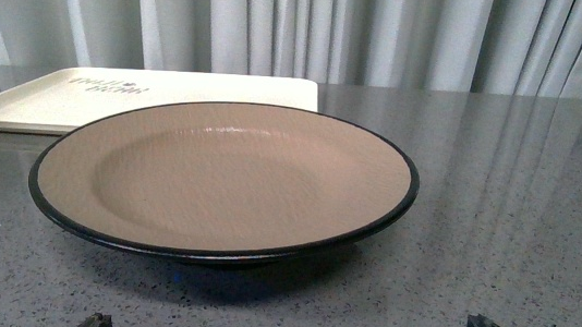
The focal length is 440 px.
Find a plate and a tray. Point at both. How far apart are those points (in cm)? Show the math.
Plate: at (223, 176), depth ≈ 30.5 cm
Tray: at (114, 94), depth ≈ 60.0 cm
Offset across the image ≈ 22.4 cm
Depth offset = 60.0 - 30.5 = 29.5 cm
Total distance = √(offset across the image² + depth offset²) = √(22.4² + 29.5²) = 37.0 cm
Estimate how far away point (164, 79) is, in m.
0.65
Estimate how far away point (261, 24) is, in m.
0.63
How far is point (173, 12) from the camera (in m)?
0.64
